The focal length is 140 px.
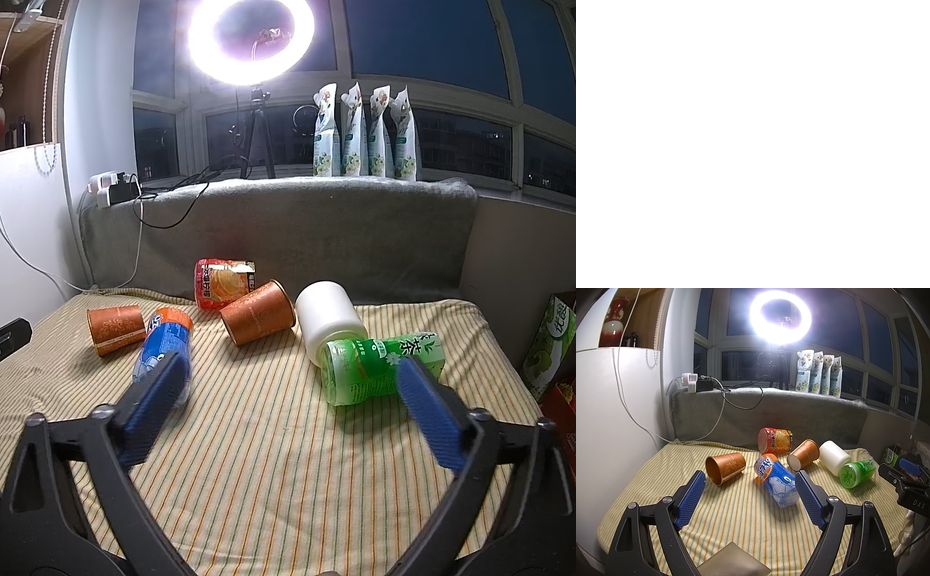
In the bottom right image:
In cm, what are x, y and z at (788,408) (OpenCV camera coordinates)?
(13.1, -9.4, 46.0)

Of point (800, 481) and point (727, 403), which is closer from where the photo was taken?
point (800, 481)

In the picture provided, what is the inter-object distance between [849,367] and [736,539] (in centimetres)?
159.9

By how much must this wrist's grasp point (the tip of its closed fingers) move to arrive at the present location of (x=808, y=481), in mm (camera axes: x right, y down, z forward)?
(45, 0, -36)

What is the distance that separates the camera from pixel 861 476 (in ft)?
0.80

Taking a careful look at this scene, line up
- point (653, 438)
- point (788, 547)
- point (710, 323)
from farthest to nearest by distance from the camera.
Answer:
point (710, 323) → point (653, 438) → point (788, 547)

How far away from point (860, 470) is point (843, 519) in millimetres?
303

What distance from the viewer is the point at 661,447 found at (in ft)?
1.62

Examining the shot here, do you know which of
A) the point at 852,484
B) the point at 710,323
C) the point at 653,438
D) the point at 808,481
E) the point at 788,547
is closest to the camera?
the point at 808,481

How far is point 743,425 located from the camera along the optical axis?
1.586 ft

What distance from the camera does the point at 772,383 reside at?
53.0 centimetres

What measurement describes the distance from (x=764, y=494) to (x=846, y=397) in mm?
1411

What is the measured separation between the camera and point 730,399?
1.495 ft

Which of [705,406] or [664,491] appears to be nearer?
[664,491]

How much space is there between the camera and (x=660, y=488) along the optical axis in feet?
0.88

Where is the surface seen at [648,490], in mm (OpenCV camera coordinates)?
(-259, 138, 253)

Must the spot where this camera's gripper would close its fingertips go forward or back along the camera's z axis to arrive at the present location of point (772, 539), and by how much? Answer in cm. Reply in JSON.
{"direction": "forward", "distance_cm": 4.9}

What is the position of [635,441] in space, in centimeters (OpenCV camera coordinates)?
(-38.9, 2.0, 34.2)

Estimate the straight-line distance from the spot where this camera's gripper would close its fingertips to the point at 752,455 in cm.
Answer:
30.4

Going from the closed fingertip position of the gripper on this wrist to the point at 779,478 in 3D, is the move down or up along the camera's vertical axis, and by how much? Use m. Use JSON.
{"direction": "down", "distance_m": 0.048}

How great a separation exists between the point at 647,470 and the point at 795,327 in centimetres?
77.6

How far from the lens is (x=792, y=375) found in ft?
3.67

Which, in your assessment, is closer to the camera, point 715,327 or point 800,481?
point 800,481

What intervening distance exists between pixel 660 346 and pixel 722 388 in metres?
0.35

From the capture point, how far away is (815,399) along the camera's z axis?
1.453 ft

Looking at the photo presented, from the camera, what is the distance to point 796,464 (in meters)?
0.35

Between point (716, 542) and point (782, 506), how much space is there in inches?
5.52
